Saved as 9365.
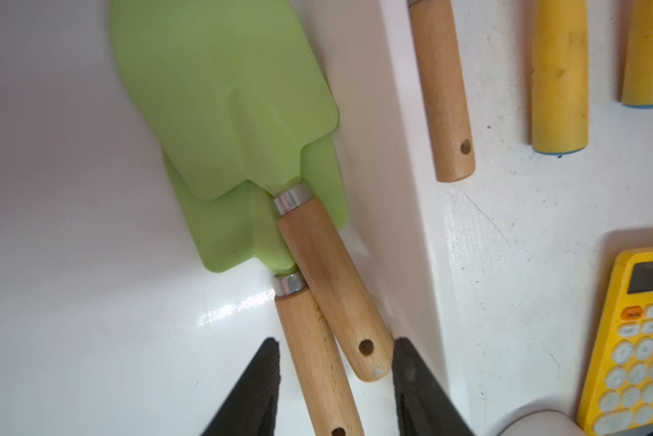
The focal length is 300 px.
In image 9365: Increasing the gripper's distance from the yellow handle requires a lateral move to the left.
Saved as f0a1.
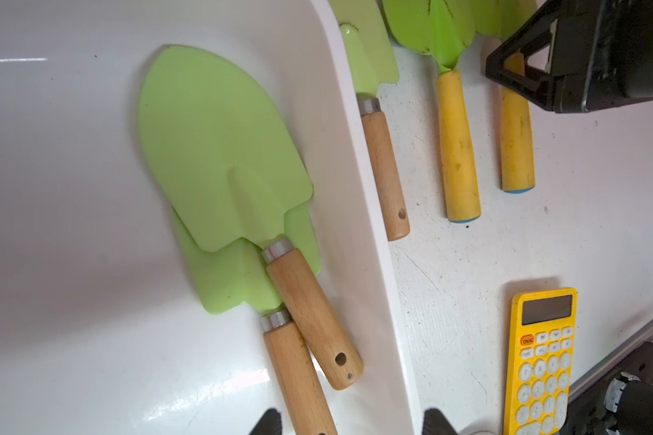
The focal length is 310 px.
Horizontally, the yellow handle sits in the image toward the right.
